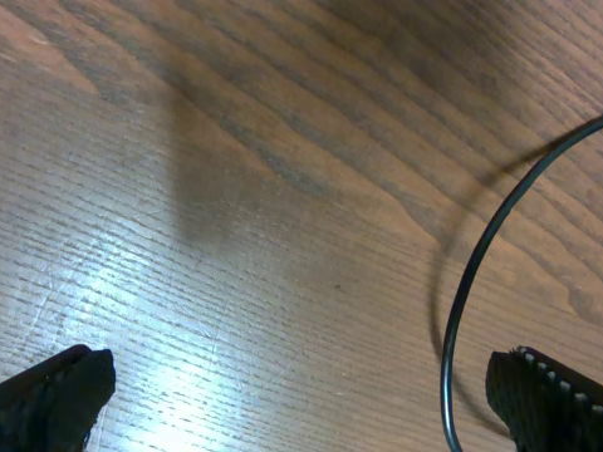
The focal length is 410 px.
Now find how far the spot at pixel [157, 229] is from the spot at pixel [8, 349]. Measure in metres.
About 0.08 m.
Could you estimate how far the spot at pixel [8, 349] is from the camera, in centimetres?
About 17 cm.
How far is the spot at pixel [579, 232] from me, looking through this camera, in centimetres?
About 21 cm.
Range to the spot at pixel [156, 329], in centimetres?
About 18 cm.
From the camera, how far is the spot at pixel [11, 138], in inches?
About 6 in.
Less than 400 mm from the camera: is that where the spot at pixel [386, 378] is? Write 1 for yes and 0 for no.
1
